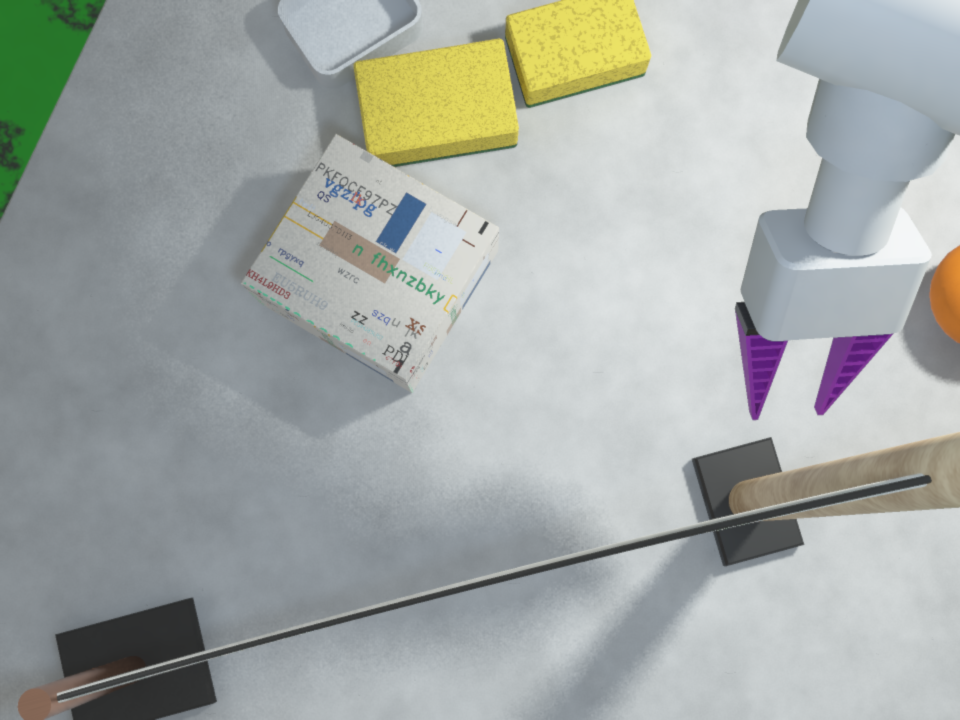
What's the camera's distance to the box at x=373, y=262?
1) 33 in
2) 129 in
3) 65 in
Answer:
1
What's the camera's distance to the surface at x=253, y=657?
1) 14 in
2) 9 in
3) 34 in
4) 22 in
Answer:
3
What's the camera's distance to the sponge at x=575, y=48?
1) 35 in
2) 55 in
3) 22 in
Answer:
1
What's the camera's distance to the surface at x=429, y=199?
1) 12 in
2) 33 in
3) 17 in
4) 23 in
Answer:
2
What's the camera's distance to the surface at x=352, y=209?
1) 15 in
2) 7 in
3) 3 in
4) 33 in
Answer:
4
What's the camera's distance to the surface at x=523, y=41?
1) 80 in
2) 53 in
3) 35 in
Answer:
3
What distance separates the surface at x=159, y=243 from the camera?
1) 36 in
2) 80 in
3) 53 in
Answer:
1
